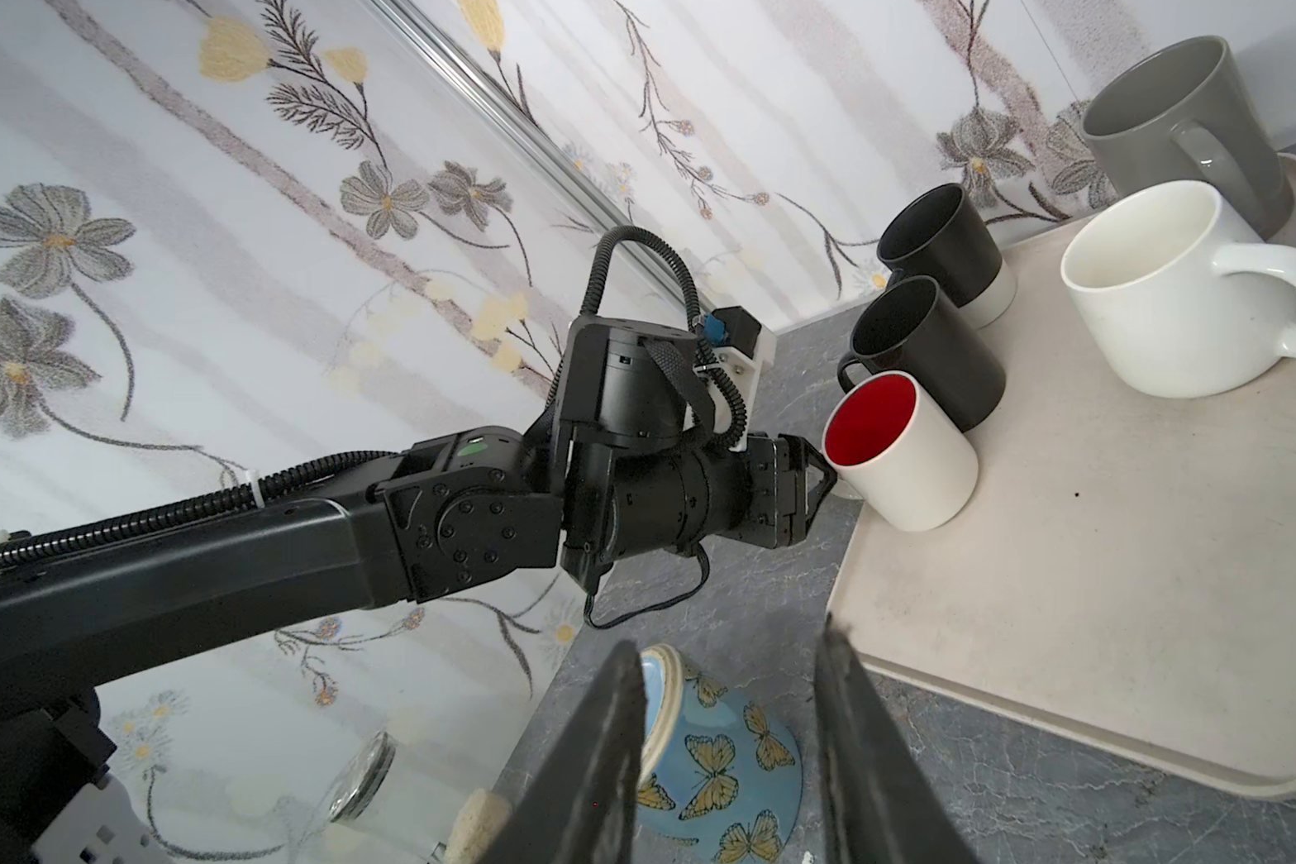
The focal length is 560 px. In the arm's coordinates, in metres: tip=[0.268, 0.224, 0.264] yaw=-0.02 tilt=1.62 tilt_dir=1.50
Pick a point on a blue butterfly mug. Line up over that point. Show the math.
Blue butterfly mug: at (723, 765)
Spot straight below the gripper: below the picture
Gap right in the picture ≈ -0.177 m
Gap up in the picture ≈ 0.144 m
Picture right, in the arm's axes = (cos(yaw), sin(yaw)) = (cos(-0.02), sin(-0.02)) = (1.000, -0.020)
Picture up, in the arm's axes = (-sin(yaw), cos(yaw)) = (0.020, 1.000)
Move = gap right * picture right + gap up * picture up = -0.177 * (1.000, -0.020) + 0.144 * (0.020, 1.000) = (-0.174, 0.148) m
Goal = tip + move = (0.268, 0.224) + (-0.174, 0.148) = (0.094, 0.372) m
Distance to move = sqrt((-0.174)^2 + 0.148^2) = 0.228 m
Already lined up (within 0.02 m)? 0.228 >= 0.02, so no
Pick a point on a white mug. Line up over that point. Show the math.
White mug: at (1180, 289)
Spot straight below the gripper: below the picture
Gap right in the picture ≈ 0.166 m
Gap up in the picture ≈ 0.205 m
Picture right, in the arm's axes = (cos(yaw), sin(yaw)) = (cos(-0.02), sin(-0.02)) = (1.000, -0.020)
Picture up, in the arm's axes = (-sin(yaw), cos(yaw)) = (0.020, 1.000)
Move = gap right * picture right + gap up * picture up = 0.166 * (1.000, -0.020) + 0.205 * (0.020, 1.000) = (0.170, 0.202) m
Goal = tip + move = (0.268, 0.224) + (0.170, 0.202) = (0.438, 0.426) m
Distance to move = sqrt(0.170^2 + 0.202^2) = 0.264 m
Already lined up (within 0.02 m)? 0.264 >= 0.02, so no
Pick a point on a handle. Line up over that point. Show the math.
Handle: at (1291, 264)
Spot straight below the gripper: below the picture
Gap right in the picture ≈ 0.196 m
Gap up in the picture ≈ 0.177 m
Picture right, in the arm's axes = (cos(yaw), sin(yaw)) = (cos(-0.02), sin(-0.02)) = (1.000, -0.020)
Picture up, in the arm's axes = (-sin(yaw), cos(yaw)) = (0.020, 1.000)
Move = gap right * picture right + gap up * picture up = 0.196 * (1.000, -0.020) + 0.177 * (0.020, 1.000) = (0.200, 0.173) m
Goal = tip + move = (0.268, 0.224) + (0.200, 0.173) = (0.468, 0.397) m
Distance to move = sqrt(0.200^2 + 0.173^2) = 0.264 m
Already lined up (within 0.02 m)? 0.264 >= 0.02, so no
